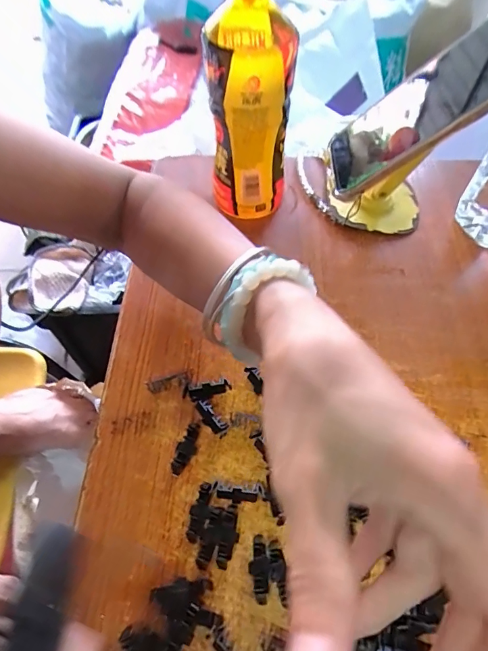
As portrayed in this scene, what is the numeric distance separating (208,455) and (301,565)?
0.571ft

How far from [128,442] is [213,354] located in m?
0.09

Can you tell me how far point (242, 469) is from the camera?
0.28m

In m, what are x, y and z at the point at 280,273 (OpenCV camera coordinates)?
(0.016, -0.023, 0.185)

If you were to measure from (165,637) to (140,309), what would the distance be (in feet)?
0.75

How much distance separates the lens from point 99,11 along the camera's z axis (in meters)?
1.07

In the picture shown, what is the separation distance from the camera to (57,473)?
512 mm

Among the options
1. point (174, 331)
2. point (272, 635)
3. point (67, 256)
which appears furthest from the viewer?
point (67, 256)

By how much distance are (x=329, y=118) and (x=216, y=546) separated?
639 mm

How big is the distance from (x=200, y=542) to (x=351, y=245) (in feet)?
0.93

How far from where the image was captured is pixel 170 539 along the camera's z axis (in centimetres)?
25.8

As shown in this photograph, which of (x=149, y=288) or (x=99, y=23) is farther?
(x=99, y=23)

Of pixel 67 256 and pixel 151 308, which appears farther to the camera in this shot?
pixel 67 256

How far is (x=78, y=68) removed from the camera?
41.04 inches

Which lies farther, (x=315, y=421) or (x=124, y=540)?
(x=124, y=540)

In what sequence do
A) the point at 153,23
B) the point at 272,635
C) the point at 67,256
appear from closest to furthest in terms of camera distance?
the point at 272,635 < the point at 67,256 < the point at 153,23

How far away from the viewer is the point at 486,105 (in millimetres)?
295

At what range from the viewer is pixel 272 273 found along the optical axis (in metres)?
0.18

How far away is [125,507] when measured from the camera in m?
0.27

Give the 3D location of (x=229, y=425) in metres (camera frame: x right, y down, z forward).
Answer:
(-0.011, 0.072, 0.296)

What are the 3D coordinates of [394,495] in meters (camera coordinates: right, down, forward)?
(0.044, 0.050, 0.120)

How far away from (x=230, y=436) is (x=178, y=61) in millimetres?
891

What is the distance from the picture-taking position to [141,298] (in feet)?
1.17
